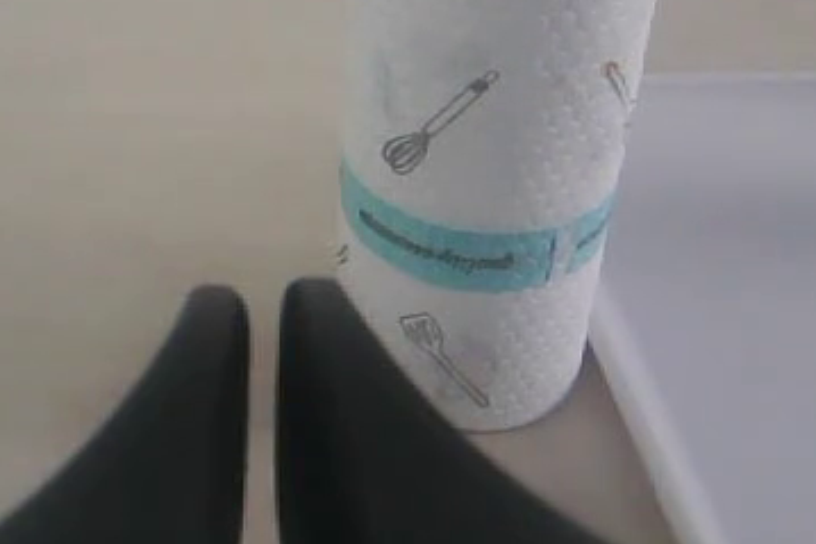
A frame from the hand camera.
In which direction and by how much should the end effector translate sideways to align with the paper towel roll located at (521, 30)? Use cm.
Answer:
5.9 centimeters right
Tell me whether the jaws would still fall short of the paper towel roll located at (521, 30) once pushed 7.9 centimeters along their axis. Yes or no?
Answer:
yes
